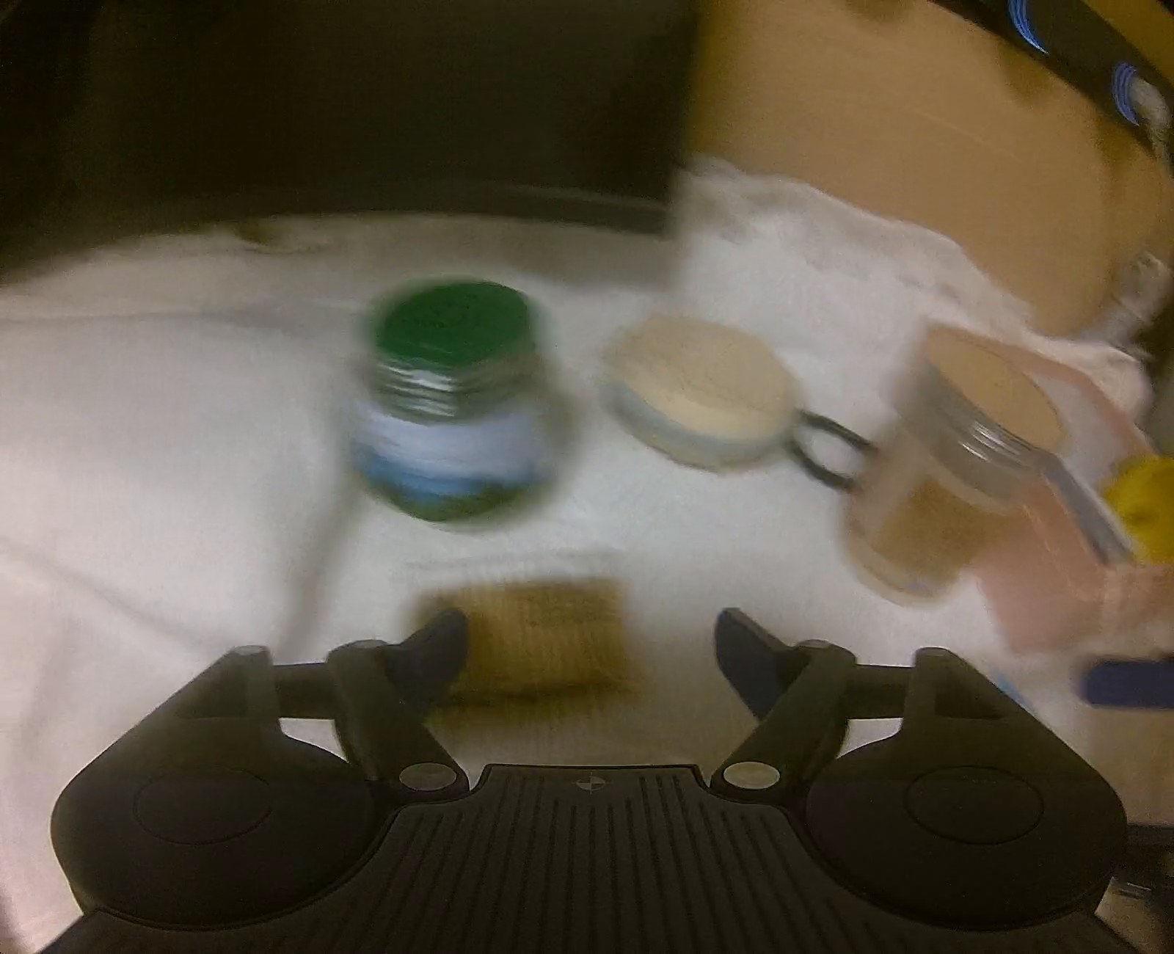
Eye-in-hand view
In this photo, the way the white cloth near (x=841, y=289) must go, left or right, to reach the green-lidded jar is left.
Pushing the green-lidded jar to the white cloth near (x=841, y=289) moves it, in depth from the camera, farther
